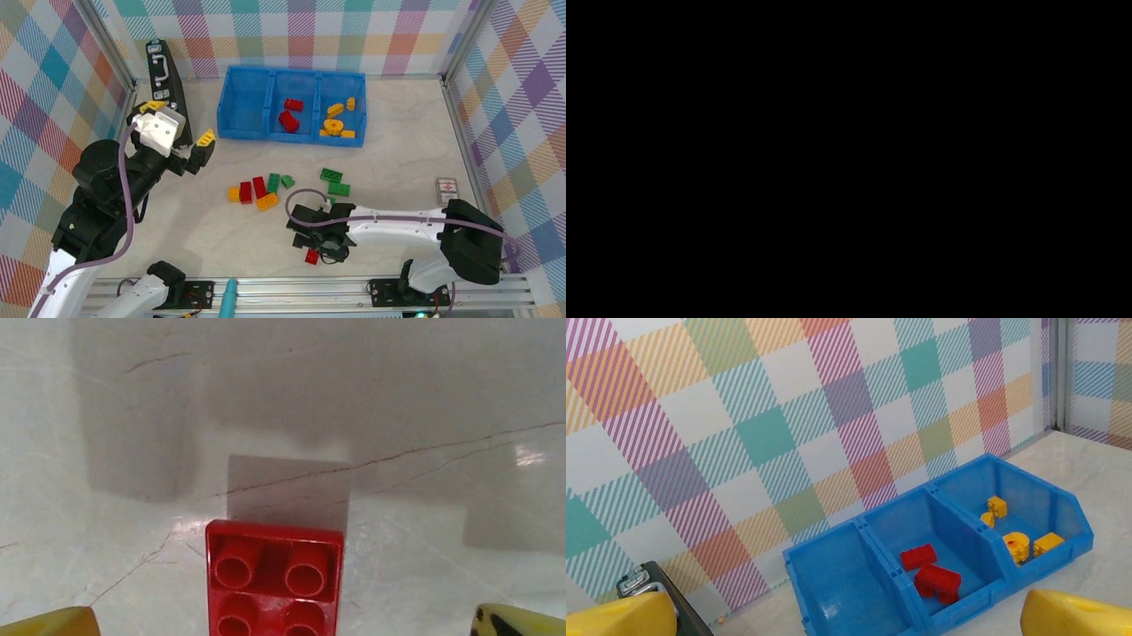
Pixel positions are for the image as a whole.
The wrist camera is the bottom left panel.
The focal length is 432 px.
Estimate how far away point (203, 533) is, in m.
0.121
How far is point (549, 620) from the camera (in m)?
0.081
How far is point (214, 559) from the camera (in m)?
0.103
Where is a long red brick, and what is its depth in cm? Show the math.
Pixel: (273, 623)
Opposite edges: (209, 623), (335, 623)
Span in pixels = 335 - 209 = 126 px
Physical span ≈ 3.1 cm
Depth = focal length × physical span / span in pixels = 432 × 3.1 / 126 = 10.6 cm
